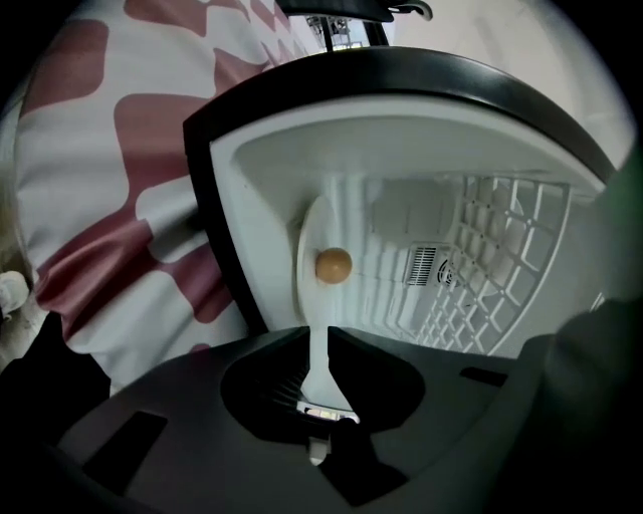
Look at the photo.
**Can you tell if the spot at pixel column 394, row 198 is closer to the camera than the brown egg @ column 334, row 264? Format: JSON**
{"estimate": false}

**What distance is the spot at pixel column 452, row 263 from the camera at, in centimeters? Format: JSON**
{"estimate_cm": 19}

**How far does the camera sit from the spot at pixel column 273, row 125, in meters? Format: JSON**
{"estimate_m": 0.04}

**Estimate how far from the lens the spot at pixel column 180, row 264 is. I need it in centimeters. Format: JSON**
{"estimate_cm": 8}

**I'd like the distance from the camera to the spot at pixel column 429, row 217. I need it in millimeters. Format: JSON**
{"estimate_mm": 219}

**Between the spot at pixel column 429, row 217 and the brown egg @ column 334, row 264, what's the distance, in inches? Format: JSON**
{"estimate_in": 8}

